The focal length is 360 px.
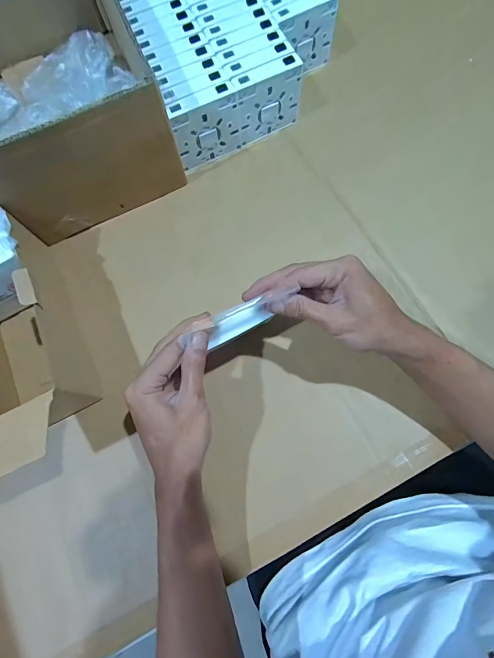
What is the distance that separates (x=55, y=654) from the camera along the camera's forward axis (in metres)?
0.335

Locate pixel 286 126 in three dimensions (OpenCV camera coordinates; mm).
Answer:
(55, -279, 491)

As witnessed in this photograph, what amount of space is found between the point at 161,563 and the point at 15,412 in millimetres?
175

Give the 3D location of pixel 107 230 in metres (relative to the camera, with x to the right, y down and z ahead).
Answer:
(-0.182, -0.130, 0.467)

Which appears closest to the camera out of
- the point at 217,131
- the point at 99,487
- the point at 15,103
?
the point at 99,487

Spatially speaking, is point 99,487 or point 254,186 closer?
point 99,487

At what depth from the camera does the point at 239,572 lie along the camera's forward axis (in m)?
0.345

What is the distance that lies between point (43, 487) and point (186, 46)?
540 mm

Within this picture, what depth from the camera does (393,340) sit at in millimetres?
303

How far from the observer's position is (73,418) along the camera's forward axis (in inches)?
15.88

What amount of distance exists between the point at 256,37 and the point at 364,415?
460mm

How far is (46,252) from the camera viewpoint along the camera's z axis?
45.5 cm

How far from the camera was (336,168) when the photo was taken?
47.3 cm

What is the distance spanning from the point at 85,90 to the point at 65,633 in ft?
2.074

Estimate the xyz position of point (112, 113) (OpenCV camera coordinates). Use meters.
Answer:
(-0.130, -0.209, 0.345)

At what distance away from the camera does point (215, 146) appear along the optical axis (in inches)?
18.50

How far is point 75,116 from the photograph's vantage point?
33.3 centimetres

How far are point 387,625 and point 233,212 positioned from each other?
469mm

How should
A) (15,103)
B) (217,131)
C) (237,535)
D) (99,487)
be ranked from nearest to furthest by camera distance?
(237,535) → (99,487) → (217,131) → (15,103)

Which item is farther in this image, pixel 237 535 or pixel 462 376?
pixel 237 535

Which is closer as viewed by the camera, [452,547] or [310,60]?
[452,547]

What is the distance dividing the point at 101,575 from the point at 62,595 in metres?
0.040

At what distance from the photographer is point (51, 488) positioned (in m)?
0.394
